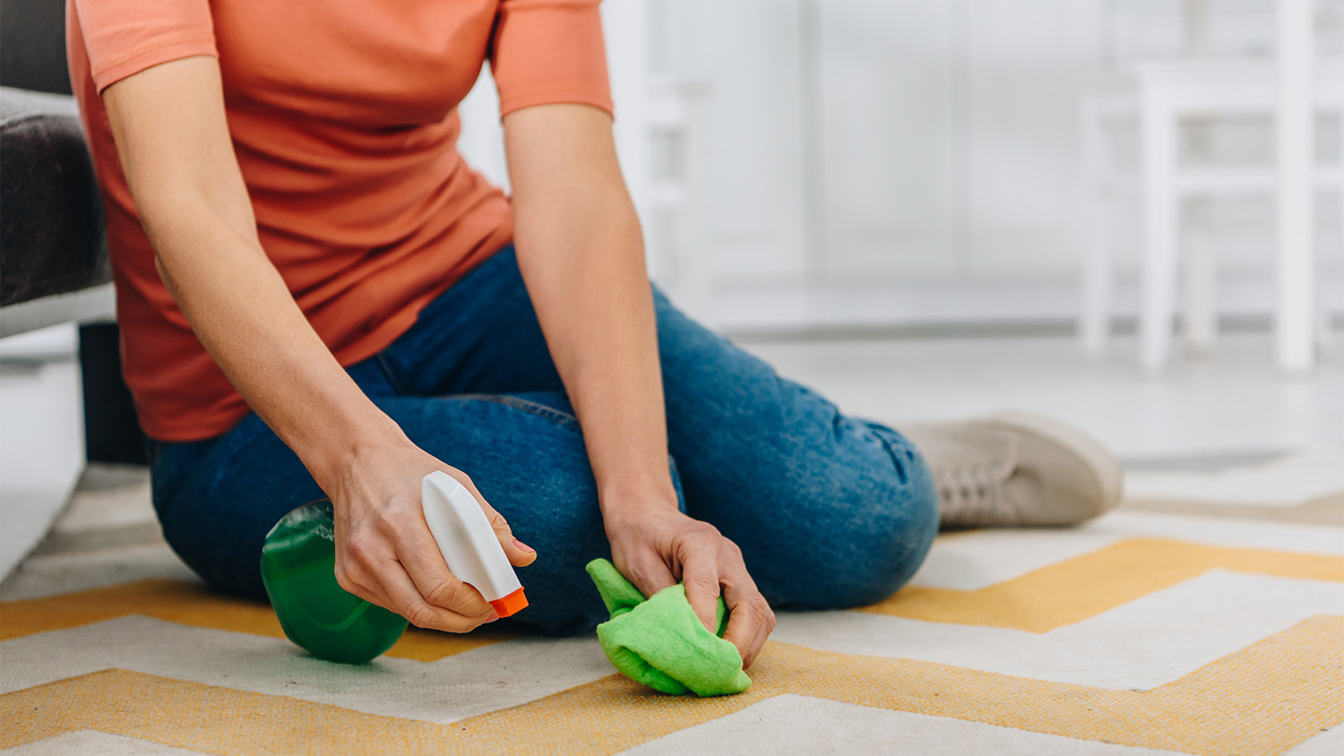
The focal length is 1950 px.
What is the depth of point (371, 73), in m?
1.484
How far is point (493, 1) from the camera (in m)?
1.522
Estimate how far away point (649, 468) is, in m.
1.372
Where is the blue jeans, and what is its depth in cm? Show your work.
Location: (542, 473)
Edge pixels: (155, 446), (929, 484)
Size in the image = √((929 − 155)² + (484 − 446)²) = 775 px
Real size ≈ 61.0 cm
Distance = focal length × real size ÷ size in the image = 1950 × 61.0 ÷ 775 = 153.5 cm
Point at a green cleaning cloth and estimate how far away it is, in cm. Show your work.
Location: (664, 638)
Edge pixels: (588, 572), (741, 691)
Size in the image = √((741 − 588)² + (691 − 572)²) = 194 px
Real size ≈ 12.4 cm
Distance = focal length × real size ÷ size in the image = 1950 × 12.4 ÷ 194 = 124.6 cm
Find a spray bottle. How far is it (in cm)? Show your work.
Location: (352, 614)
Edge pixels: (271, 597), (497, 544)
Size in the image = √((497 − 271)² + (597 − 544)²) = 232 px
Real size ≈ 15.9 cm
Distance = focal length × real size ÷ size in the image = 1950 × 15.9 ÷ 232 = 133.6 cm
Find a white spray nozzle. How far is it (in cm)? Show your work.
Location: (469, 543)
Edge pixels: (427, 476), (515, 613)
Size in the image = √((515 − 427)² + (613 − 476)²) = 163 px
Real size ≈ 9.6 cm
Distance = focal length × real size ÷ size in the image = 1950 × 9.6 ÷ 163 = 114.8 cm
